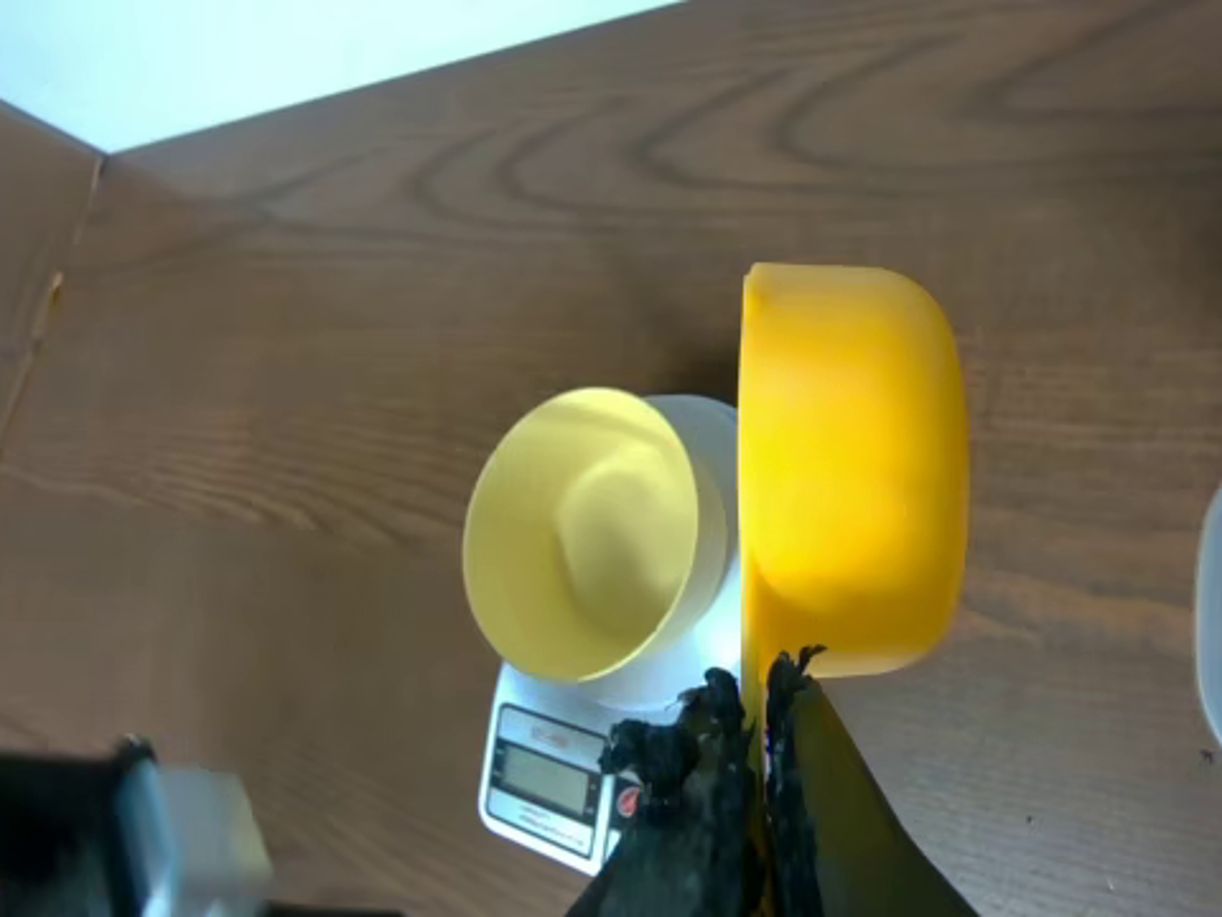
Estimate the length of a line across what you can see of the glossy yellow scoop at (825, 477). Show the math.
Physical size ≈ 2.9 cm
Edges: (739, 477), (966, 477)
Apparent size = 966 - 739 = 227 px
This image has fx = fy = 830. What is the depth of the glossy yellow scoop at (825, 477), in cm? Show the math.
Depth = focal length × physical size / apparent size = 830 × 2.9 / 227 = 10.6 cm
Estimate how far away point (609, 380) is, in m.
0.454
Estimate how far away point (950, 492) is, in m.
0.105
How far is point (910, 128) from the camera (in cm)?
40.6
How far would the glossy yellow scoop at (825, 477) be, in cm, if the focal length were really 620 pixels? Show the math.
Depth = focal length × physical size / apparent size = 620 × 2.9 / 227 = 7.9 cm
